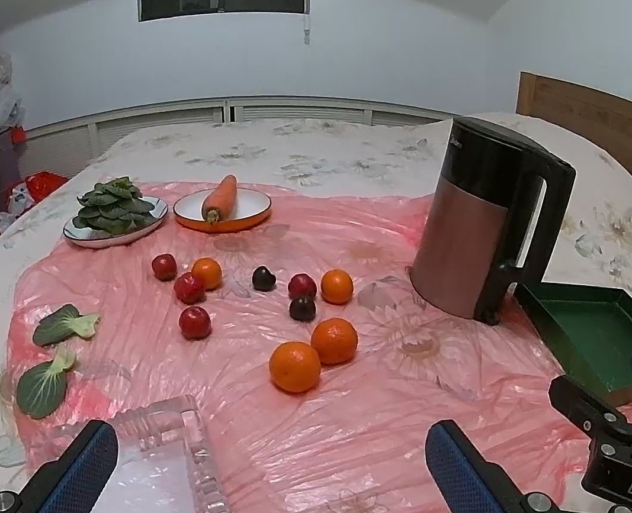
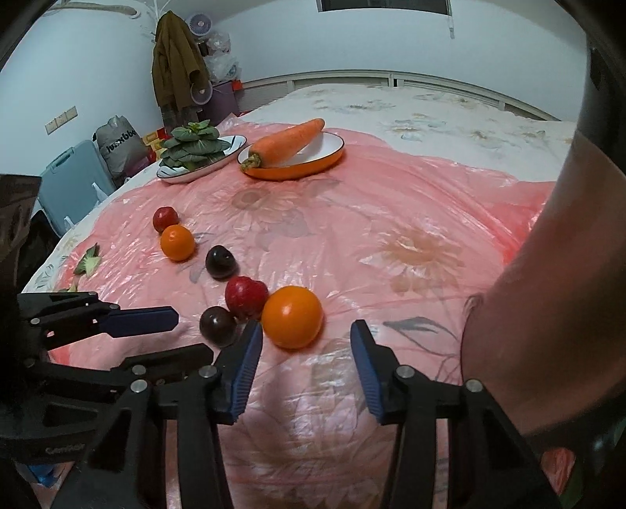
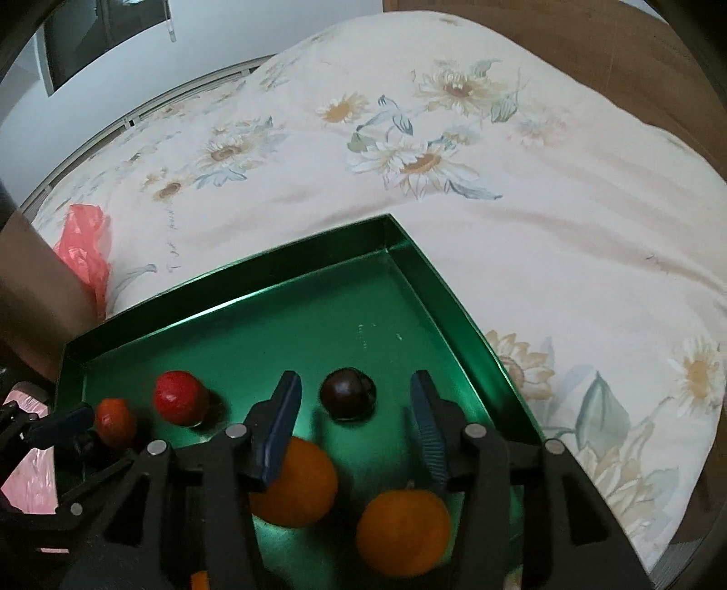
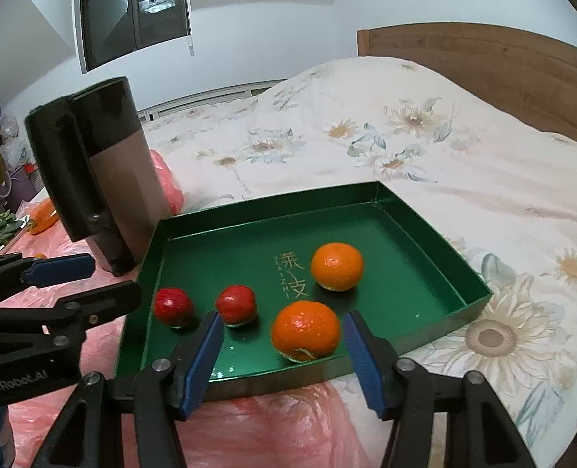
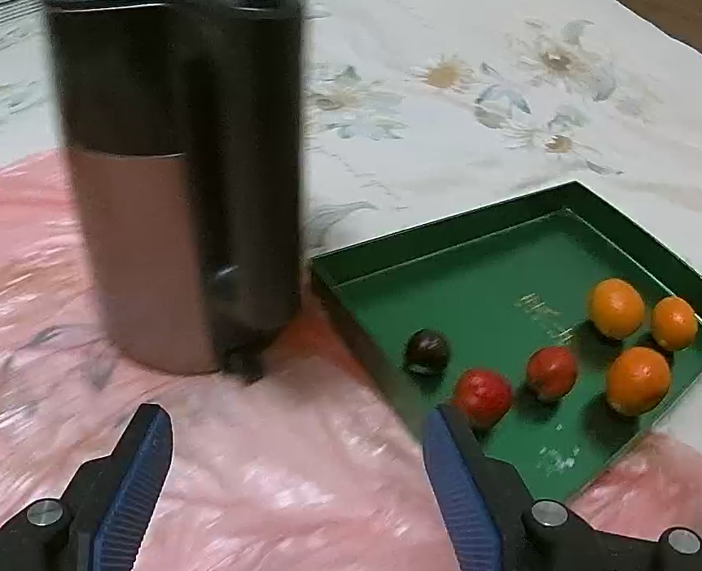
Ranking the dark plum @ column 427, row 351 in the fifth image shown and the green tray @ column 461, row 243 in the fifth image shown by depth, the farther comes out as the green tray.
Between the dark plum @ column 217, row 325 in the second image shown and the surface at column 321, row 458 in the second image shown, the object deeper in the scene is the dark plum @ column 217, row 325 in the second image shown.
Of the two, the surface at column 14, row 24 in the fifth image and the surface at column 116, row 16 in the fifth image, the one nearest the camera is the surface at column 116, row 16 in the fifth image.
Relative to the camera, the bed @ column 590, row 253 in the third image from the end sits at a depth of 0.173 m.
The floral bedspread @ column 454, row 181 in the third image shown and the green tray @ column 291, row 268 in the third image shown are 0.175 m apart.
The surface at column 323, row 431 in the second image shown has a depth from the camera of 0.109 m.
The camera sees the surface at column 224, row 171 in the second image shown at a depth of 0.354 m.
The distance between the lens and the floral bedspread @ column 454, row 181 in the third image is 0.239 m.
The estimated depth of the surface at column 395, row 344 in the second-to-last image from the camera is 0.146 m.
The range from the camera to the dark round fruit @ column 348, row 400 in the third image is 0.126 m.
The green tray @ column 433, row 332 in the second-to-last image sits 0.153 m from the camera.
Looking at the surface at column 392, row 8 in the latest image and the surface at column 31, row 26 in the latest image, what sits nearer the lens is the surface at column 392, row 8 in the latest image.
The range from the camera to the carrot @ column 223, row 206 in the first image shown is 0.566 m.
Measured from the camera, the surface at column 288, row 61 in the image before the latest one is 1.671 m away.
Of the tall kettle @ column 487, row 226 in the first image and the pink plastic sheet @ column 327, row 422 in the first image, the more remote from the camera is the tall kettle.
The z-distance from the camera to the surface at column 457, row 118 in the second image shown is 0.514 m.
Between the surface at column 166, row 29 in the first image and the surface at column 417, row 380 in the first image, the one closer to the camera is the surface at column 417, row 380 in the first image.
